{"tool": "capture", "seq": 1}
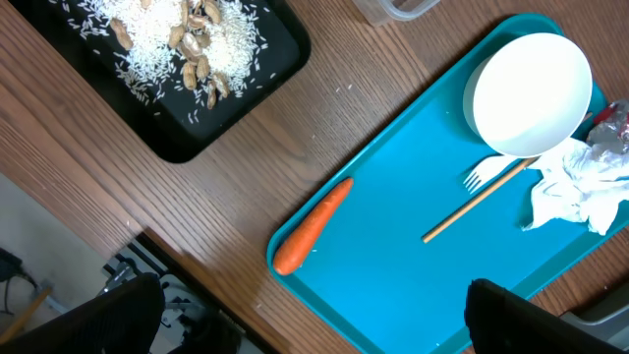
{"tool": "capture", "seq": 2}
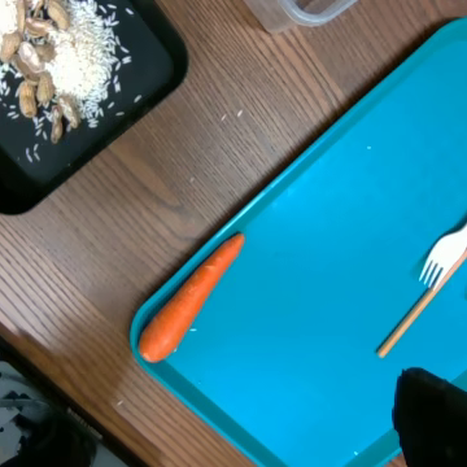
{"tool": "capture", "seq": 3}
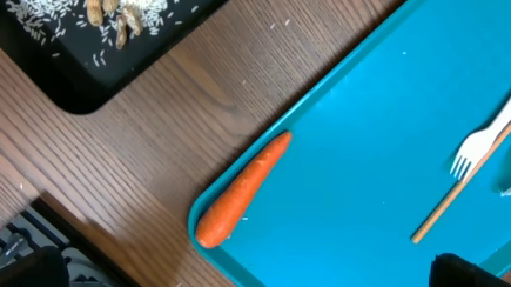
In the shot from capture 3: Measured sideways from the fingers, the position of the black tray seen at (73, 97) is 16 centimetres to the left.
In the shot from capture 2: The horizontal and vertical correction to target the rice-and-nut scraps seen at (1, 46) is 14 centimetres to the left and 6 centimetres up.
